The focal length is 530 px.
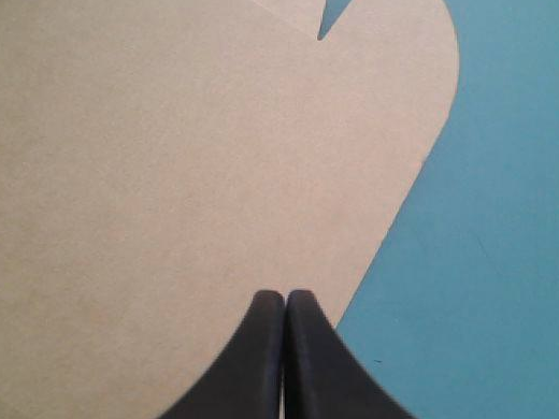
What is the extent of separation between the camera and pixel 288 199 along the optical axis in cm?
33.4

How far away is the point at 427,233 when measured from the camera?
0.34 metres

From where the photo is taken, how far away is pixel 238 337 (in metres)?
0.10

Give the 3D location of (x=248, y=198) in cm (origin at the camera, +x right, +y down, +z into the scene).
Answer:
(-1.9, -0.7, 33.0)

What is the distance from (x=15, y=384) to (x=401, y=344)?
8.06 inches

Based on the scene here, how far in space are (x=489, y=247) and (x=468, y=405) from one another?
100mm

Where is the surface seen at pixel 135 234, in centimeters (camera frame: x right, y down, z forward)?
(-8.3, 1.5, 30.8)

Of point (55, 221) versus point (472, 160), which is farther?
point (472, 160)

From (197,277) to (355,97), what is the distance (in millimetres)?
172

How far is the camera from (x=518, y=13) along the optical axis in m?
0.45

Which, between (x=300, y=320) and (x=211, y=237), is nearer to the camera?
(x=300, y=320)

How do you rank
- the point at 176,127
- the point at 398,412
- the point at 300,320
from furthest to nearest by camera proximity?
1. the point at 176,127
2. the point at 300,320
3. the point at 398,412

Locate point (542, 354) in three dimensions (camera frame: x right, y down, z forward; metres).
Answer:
(0.156, 0.086, 0.322)

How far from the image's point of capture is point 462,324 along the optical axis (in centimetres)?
32.1

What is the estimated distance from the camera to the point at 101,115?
0.34m

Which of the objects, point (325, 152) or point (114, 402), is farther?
point (325, 152)

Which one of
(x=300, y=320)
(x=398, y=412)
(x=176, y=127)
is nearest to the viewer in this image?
(x=398, y=412)

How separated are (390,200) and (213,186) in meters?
0.12

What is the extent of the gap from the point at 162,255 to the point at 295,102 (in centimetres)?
14.0

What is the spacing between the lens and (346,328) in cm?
30.8

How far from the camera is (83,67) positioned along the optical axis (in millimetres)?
346

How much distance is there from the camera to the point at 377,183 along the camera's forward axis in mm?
350

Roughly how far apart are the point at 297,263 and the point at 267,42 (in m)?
0.17
